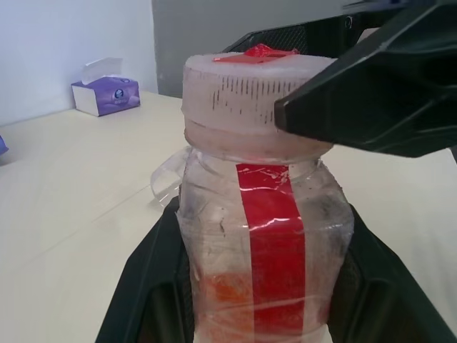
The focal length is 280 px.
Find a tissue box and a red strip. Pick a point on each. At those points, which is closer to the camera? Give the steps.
Tissue box: pixel (110, 94), depth ≈ 61.7 cm
Red strip: pixel (276, 234), depth ≈ 5.7 cm
Comparison: 5.7 < 61.7
Answer: red strip
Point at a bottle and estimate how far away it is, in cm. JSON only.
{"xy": [265, 218], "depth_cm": 5.8}
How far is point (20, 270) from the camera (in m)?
0.244
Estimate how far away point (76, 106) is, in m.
0.645
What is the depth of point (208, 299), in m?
0.066
